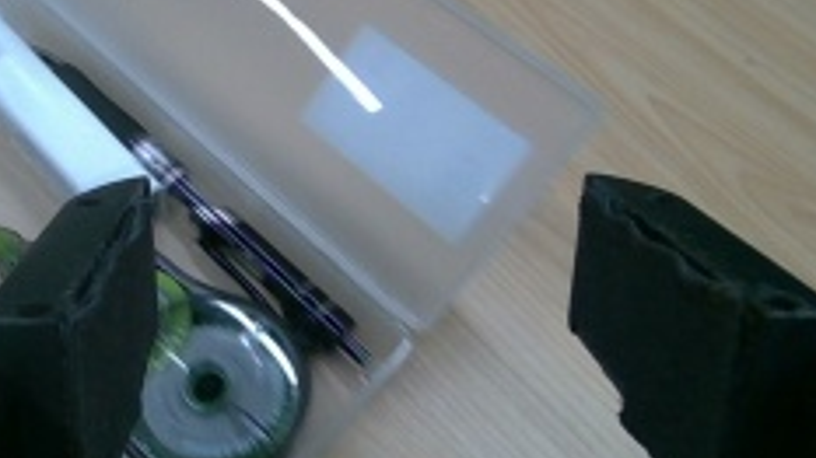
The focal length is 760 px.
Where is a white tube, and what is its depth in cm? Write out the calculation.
Location: (29, 113)
Edge pixels: (13, 134), (64, 86)
Span in the image = √((64 − 13)² + (134 − 86)²) = 70 px
Real span ≈ 2.0 cm
Depth = focal length × real span ÷ span in the image = 760 × 2.0 ÷ 70 = 21.7 cm
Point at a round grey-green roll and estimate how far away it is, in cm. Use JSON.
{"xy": [215, 393], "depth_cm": 18.4}
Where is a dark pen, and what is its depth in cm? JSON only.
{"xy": [239, 235], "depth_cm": 22.0}
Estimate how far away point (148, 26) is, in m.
0.232
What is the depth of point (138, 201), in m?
0.093
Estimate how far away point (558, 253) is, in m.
0.232
